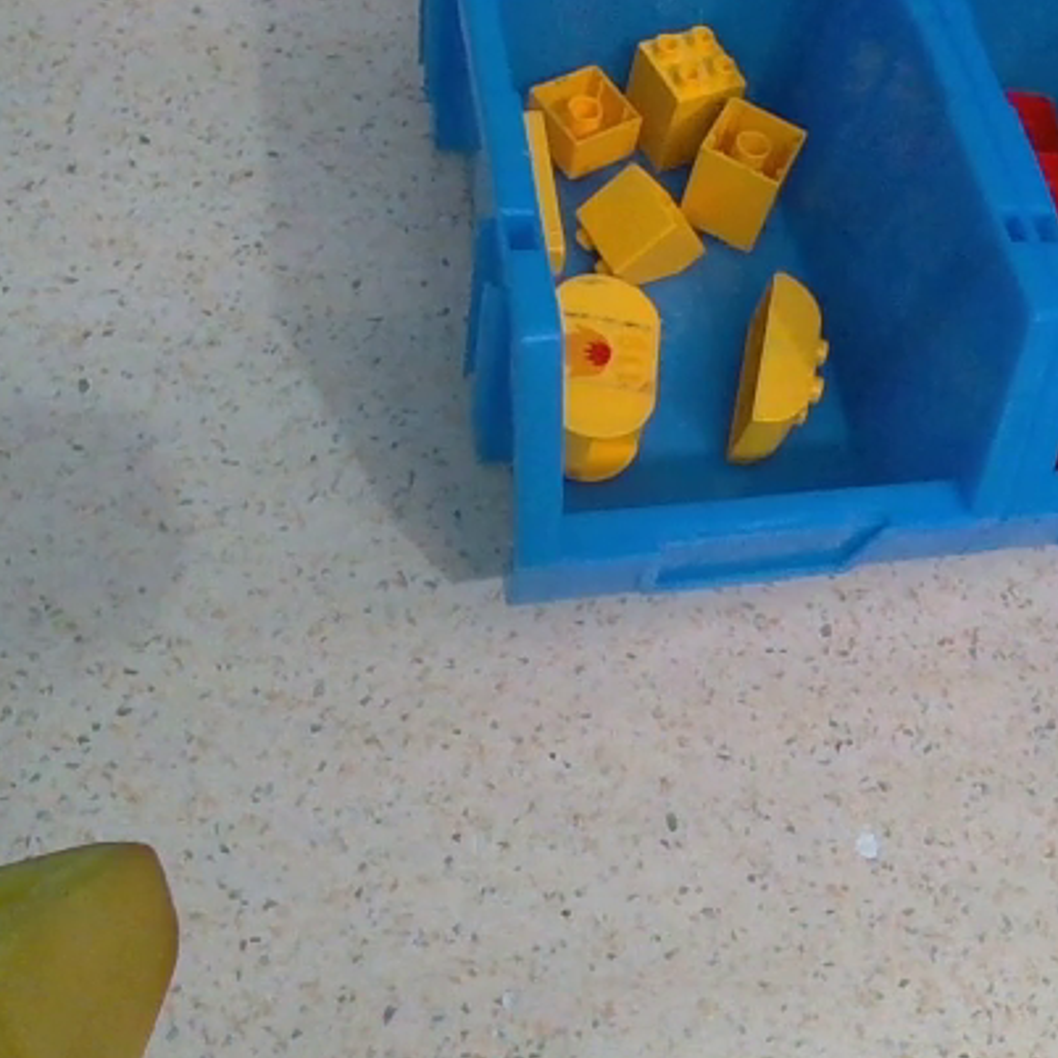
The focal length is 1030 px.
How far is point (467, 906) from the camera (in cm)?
29.0
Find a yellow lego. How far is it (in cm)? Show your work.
Pixel: (680, 82)
Edge pixels: (639, 108), (743, 81)
Size in the image = √((743 - 639)² + (108 - 81)²) = 107 px
Actual size ≈ 4.1 cm
Depth = focal length × actual size / size in the image = 1030 × 4.1 / 107 = 39.5 cm
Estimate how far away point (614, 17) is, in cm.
38.7
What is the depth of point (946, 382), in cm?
32.5
